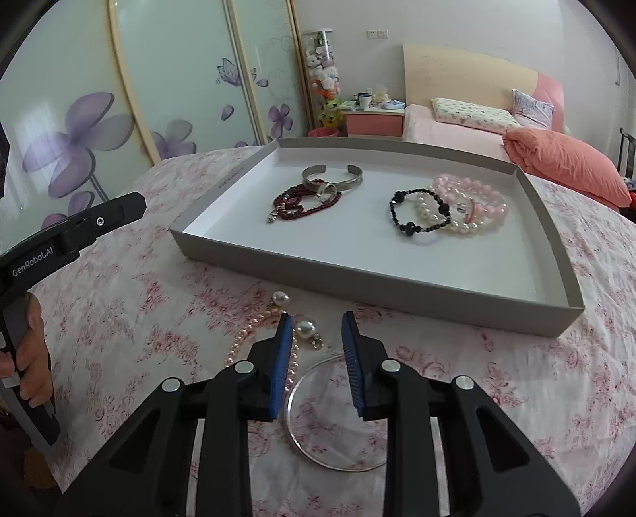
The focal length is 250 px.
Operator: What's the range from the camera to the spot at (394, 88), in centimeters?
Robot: I'd say 161.4 centimeters.
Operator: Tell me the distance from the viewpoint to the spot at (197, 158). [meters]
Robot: 0.445 meters.
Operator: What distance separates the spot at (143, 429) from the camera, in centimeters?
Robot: Depth: 4.5 centimeters.
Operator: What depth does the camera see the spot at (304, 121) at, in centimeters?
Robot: Around 196.6 centimeters.
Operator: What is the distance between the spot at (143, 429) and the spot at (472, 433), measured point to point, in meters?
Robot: It's about 0.093 meters.
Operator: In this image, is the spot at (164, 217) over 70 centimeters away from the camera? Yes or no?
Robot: no
